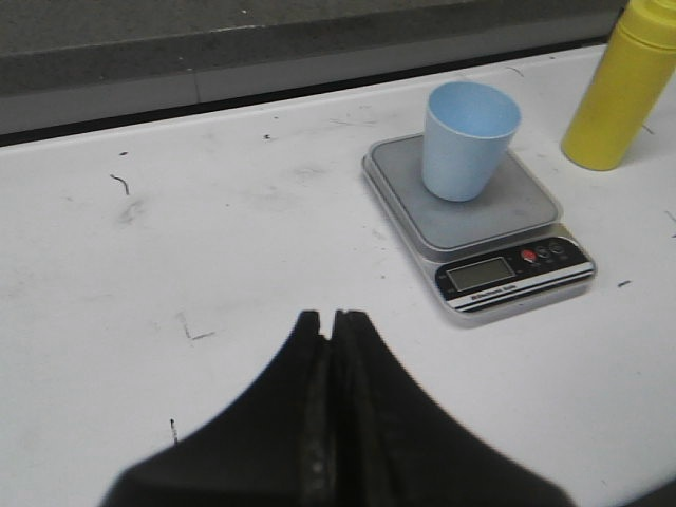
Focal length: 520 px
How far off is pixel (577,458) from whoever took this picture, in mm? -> 356 mm
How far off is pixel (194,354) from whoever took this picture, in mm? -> 390 mm
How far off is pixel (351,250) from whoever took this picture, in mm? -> 466 mm
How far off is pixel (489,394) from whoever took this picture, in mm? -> 383 mm
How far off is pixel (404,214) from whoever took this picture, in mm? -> 451 mm
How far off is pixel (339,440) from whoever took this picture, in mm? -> 90 mm
